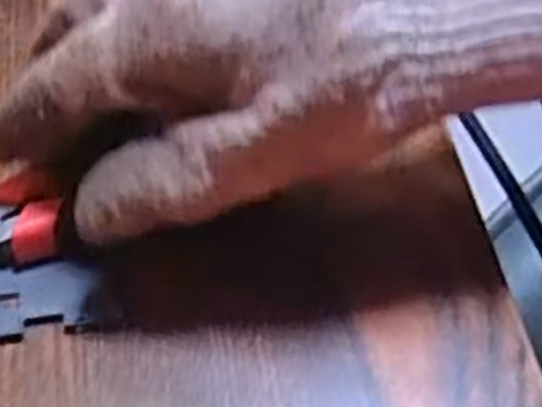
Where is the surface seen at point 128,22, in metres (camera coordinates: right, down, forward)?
(-0.039, -0.050, 0.274)

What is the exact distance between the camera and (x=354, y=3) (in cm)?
26.3

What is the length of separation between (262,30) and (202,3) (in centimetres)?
1.7

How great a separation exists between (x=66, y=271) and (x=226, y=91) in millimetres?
87

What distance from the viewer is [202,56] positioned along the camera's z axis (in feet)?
0.882

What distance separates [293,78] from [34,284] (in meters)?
0.110

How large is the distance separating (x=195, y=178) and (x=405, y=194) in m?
0.095

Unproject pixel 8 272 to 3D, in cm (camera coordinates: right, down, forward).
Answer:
(-8.3, 2.2, 31.8)

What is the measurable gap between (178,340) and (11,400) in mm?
52

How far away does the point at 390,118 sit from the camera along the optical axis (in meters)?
0.273

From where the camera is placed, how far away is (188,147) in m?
0.276

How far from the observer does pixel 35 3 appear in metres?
0.426

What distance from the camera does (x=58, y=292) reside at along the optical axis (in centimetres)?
31.3

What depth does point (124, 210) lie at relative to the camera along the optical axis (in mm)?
281

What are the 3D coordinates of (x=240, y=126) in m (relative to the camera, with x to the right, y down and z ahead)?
(-0.008, -0.021, 0.272)

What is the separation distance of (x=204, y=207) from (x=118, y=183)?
2.5 cm

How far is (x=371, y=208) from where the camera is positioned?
0.349 meters

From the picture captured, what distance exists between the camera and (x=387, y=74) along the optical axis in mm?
269
